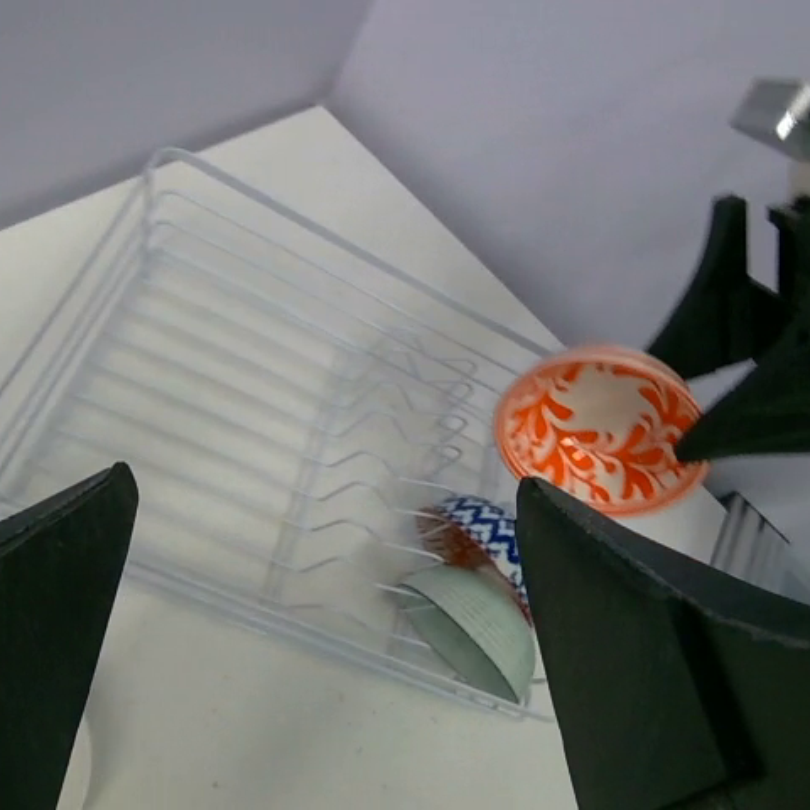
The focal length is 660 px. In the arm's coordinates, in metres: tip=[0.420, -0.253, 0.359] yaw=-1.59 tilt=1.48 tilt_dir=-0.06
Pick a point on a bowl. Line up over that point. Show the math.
Bowl: at (594, 421)
Where the gripper would land: (112, 712)
Offset right in the picture ≈ 0.195 m
Offset up in the picture ≈ 0.129 m
Picture right, in the arm's axes = (cos(yaw), sin(yaw)) = (cos(-1.59), sin(-1.59)) = (-0.019, -1.000)
Picture up, in the arm's axes = (-sin(yaw), cos(yaw)) = (1.000, -0.019)
Move = offset right · picture right + offset up · picture up = 0.195 · (-0.019, -1.000) + 0.129 · (1.000, -0.019) = (0.125, -0.197) m
New position = tip + move = (0.420, -0.253) + (0.125, -0.197) = (0.545, -0.450) m
Length of the move = √(0.125² + (-0.197)²) = 0.233 m
Lined up before the move (within 0.02 m)? 0.233 ≥ 0.02, so no
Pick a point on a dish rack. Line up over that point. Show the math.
Dish rack: at (291, 392)
Where the gripper would land: (112, 712)
Offset right in the picture ≈ 0.097 m
Offset up in the picture ≈ 0.268 m
Picture right, in the arm's axes = (cos(yaw), sin(yaw)) = (cos(-1.59), sin(-1.59)) = (-0.019, -1.000)
Picture up, in the arm's axes = (-sin(yaw), cos(yaw)) = (1.000, -0.019)
Move = offset right · picture right + offset up · picture up = 0.097 · (-0.019, -1.000) + 0.268 · (1.000, -0.019) = (0.266, -0.102) m
New position = tip + move = (0.420, -0.253) + (0.266, -0.102) = (0.686, -0.355) m
Length of the move = √(0.266² + (-0.102)²) = 0.285 m
Lined up before the move (within 0.02 m)? 0.285 ≥ 0.02, so no
